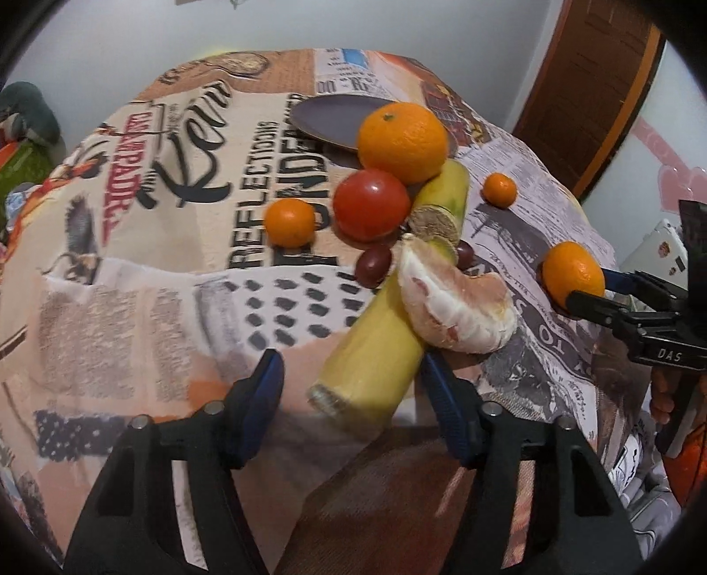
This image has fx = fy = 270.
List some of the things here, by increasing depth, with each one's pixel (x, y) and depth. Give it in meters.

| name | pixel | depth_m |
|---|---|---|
| yellow sugarcane piece | [361, 385] | 0.094 |
| peeled citrus segment | [449, 308] | 0.096 |
| yellow sugarcane piece | [439, 208] | 0.151 |
| dark red grape | [373, 266] | 0.151 |
| red tomato | [369, 205] | 0.157 |
| dark red grape | [465, 254] | 0.172 |
| gray plate | [335, 120] | 0.277 |

